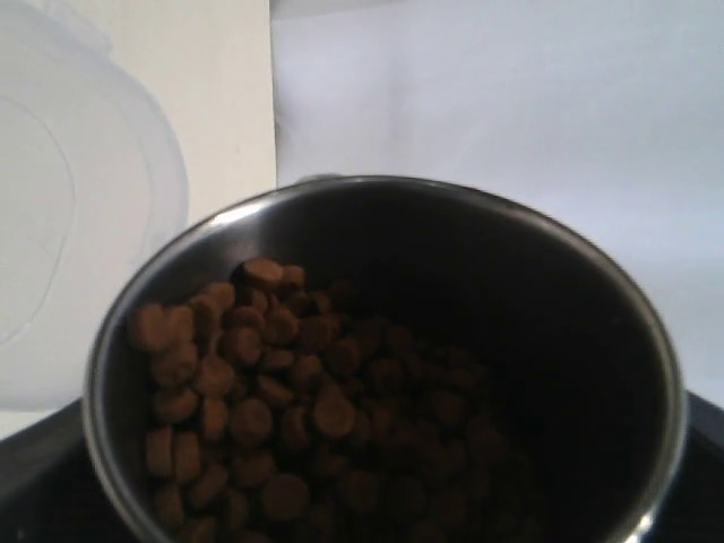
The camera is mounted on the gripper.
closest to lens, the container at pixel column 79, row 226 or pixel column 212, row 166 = container at pixel column 79, row 226
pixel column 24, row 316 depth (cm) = 28.1
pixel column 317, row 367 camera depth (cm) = 11.1
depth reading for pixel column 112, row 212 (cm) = 32.7
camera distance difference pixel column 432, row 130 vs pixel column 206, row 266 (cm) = 29.4
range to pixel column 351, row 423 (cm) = 8.1
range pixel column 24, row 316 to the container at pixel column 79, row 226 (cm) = 5.5
